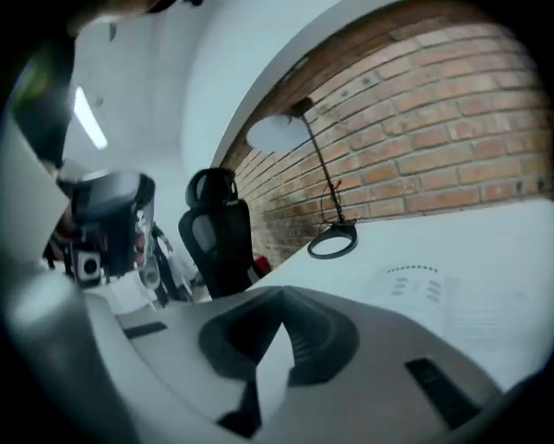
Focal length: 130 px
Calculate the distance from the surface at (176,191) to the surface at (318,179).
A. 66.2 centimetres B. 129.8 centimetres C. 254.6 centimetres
C
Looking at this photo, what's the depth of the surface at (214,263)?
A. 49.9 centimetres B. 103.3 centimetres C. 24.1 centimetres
A
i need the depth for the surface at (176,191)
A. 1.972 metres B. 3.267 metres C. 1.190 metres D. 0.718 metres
A
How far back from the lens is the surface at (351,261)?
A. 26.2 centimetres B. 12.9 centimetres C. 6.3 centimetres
A
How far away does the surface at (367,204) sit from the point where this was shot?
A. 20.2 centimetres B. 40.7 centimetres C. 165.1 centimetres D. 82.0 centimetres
B
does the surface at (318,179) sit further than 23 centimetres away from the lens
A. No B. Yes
B
